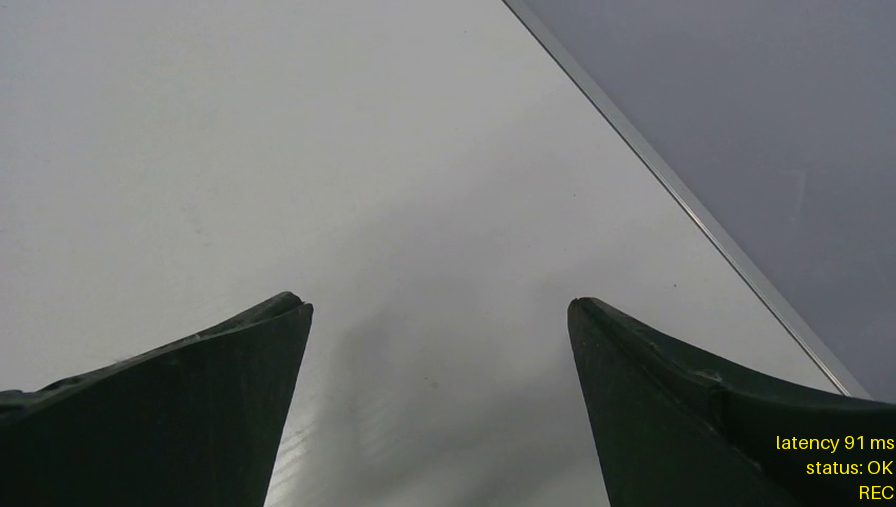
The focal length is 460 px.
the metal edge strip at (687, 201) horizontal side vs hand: Right
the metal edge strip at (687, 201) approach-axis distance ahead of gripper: 93 millimeters
